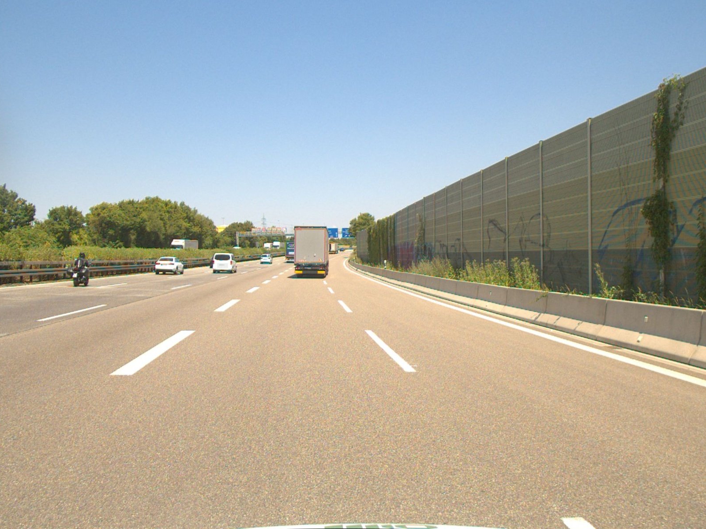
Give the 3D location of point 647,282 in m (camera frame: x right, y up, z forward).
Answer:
(6.88, -0.41, 16.76)

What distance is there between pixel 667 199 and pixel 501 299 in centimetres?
739

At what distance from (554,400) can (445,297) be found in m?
22.5

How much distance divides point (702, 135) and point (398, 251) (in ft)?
158

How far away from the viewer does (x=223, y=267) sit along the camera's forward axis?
217 feet

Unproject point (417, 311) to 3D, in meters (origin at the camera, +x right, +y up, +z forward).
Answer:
(2.03, -1.40, 22.53)

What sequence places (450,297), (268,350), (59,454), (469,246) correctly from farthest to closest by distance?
(469,246) > (450,297) > (268,350) > (59,454)

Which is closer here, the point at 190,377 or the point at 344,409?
the point at 344,409

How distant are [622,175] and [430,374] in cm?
1114

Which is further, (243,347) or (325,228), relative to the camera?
(325,228)

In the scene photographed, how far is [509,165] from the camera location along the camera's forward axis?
28.1 m

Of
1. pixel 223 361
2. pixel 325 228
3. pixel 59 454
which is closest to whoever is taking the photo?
pixel 59 454

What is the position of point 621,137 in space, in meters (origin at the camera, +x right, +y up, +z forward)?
(6.96, 3.13, 18.52)

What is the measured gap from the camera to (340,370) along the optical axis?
10.2 m

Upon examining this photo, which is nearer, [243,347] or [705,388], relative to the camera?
[705,388]

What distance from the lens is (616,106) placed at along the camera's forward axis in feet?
61.5

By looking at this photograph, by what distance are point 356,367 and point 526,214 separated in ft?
56.6

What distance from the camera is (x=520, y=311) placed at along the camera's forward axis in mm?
20407

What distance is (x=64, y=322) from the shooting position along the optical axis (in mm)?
16693

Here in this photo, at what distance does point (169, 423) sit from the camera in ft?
21.9

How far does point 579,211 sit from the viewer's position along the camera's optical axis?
21.4 meters

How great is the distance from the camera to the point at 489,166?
1226 inches

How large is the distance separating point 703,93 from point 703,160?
1328 mm
